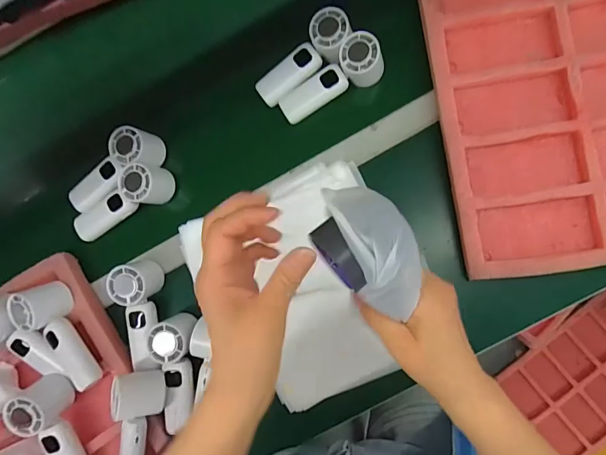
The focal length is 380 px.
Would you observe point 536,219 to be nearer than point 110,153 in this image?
Yes

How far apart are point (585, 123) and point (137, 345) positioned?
0.659 metres

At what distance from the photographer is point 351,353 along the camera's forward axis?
0.523 meters

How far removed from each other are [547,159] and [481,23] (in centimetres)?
19.7

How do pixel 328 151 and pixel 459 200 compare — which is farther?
pixel 328 151

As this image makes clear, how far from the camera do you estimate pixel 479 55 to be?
49.8cm

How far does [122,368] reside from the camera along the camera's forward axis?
0.541 m

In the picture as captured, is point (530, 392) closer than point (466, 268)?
No

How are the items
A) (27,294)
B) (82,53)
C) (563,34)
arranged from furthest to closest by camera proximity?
(82,53)
(27,294)
(563,34)

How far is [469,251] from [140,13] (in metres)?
0.629

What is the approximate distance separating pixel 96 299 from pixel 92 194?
15.4 centimetres

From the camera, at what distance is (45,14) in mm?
606

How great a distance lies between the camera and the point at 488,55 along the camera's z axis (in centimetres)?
49.7

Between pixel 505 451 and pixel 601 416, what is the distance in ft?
3.846

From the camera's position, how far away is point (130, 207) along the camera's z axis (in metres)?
0.566

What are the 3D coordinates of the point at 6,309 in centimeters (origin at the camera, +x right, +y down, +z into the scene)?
(-39.1, 10.9, 52.9)

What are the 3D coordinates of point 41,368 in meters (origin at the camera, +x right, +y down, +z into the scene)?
(-0.357, 0.193, 0.545)

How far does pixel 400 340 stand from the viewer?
29.8cm

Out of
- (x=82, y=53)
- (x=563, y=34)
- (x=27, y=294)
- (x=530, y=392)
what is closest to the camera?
(x=563, y=34)

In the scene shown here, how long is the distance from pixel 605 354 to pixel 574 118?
980mm

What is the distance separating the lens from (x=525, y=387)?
1133mm

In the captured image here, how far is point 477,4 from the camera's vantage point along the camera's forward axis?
494 millimetres

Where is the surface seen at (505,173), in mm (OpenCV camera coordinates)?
(265, -71, 489)
